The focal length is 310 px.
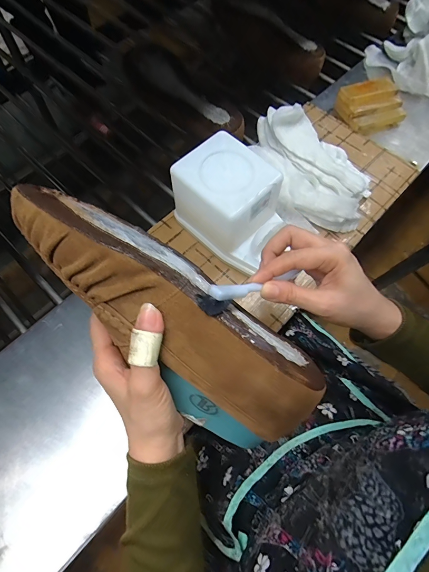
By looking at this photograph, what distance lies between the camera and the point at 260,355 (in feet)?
0.737

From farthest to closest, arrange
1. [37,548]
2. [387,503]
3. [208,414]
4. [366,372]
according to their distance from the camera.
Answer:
[366,372] → [37,548] → [208,414] → [387,503]

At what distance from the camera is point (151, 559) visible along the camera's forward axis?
0.225m

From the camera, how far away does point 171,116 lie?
602mm

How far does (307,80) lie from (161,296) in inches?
25.61

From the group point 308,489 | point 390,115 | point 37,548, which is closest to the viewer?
point 308,489

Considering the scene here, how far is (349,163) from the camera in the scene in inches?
19.51

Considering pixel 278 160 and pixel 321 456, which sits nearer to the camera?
pixel 321 456

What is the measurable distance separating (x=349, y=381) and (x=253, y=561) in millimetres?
273

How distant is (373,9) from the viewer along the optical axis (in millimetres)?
708

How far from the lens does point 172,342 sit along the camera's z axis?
227 mm

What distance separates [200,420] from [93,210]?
200 millimetres

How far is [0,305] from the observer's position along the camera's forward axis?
18.09 inches

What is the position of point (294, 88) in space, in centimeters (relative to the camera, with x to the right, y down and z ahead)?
(17.3, -42.7, 66.6)

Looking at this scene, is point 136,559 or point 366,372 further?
point 366,372

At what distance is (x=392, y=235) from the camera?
1401mm

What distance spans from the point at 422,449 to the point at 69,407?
1.146 feet

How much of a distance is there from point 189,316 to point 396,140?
54.5 cm

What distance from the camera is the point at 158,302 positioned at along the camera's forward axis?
22.2 cm

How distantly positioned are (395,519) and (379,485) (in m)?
0.018

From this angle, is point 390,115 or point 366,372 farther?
point 390,115

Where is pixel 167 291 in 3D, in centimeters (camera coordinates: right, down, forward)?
(-3.4, 0.4, 22.3)

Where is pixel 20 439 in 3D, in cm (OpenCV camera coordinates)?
(-22.1, 17.6, 35.3)
